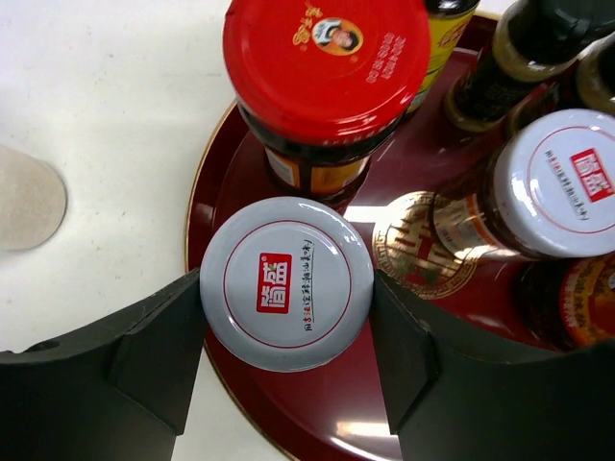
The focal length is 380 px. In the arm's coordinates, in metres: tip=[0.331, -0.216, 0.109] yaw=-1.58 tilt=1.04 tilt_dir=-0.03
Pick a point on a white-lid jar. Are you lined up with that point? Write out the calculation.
White-lid jar: pixel (286, 279)
Going straight down, the gripper lands at: (288, 277)
Gap right in the image ≈ -0.001 m
Gap up in the image ≈ -0.001 m
Image right, in the arm's axes = (cos(yaw), sin(yaw)) = (cos(-1.58), sin(-1.58)) = (-0.009, -1.000)
Image up, in the arm's axes = (-sin(yaw), cos(yaw)) = (1.000, -0.009)
Move = gap right × image right + gap up × image up = -0.001 × (-0.009, -1.000) + (-0.001) × (1.000, -0.009) = (-0.001, 0.001) m
New position = tip + move = (0.331, -0.216) + (-0.001, 0.001) = (0.330, -0.215) m
Distance to move = √((-0.001)² + 0.001²) = 0.001 m
Lined up (within 0.02 m)? 0.001 < 0.02, so yes
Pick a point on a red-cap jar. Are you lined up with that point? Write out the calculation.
Red-cap jar: pixel (327, 67)
Going straight down, the gripper lands at: (288, 277)
Gap right in the image ≈ 0.011 m
Gap up in the image ≈ 0.062 m
Image right, in the arm's axes = (cos(yaw), sin(yaw)) = (cos(-1.58), sin(-1.58)) = (-0.009, -1.000)
Image up, in the arm's axes = (-sin(yaw), cos(yaw)) = (1.000, -0.009)
Move = gap right × image right + gap up × image up = 0.011 × (-0.009, -1.000) + 0.062 × (1.000, -0.009) = (0.062, -0.012) m
New position = tip + move = (0.331, -0.216) + (0.062, -0.012) = (0.393, -0.228) m
Distance to move = √(0.062² + (-0.012)²) = 0.063 m
Lined up (within 0.02 m)? 0.063 ≥ 0.02, so no
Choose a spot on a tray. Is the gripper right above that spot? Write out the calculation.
Tray: pixel (317, 423)
Going straight down, the gripper lands at: (288, 277)
Gap right in the image ≈ 0.018 m
Gap up in the image ≈ -0.087 m
Image right, in the arm's axes = (cos(yaw), sin(yaw)) = (cos(-1.58), sin(-1.58)) = (-0.009, -1.000)
Image up, in the arm's axes = (-sin(yaw), cos(yaw)) = (1.000, -0.009)
Move = gap right × image right + gap up × image up = 0.018 × (-0.009, -1.000) + (-0.087) × (1.000, -0.009) = (-0.087, -0.017) m
New position = tip + move = (0.331, -0.216) + (-0.087, -0.017) = (0.244, -0.233) m
Distance to move = √((-0.087)² + (-0.017)²) = 0.089 m
Lined up (within 0.02 m)? 0.089 ≥ 0.02, so no
